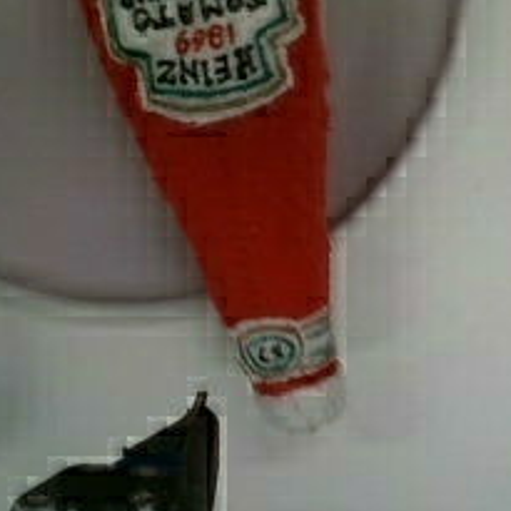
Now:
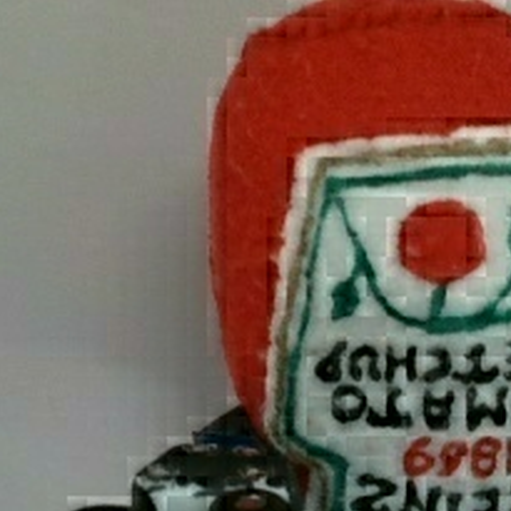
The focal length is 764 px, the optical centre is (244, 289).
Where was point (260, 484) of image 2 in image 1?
on the gripper
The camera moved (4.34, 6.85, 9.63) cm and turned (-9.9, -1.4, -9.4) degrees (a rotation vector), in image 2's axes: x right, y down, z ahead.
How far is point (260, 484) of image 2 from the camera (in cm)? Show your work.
Same point in image 1: it moves with the camera, so can't triangulate
Depth by eye ≈ 11.4 cm
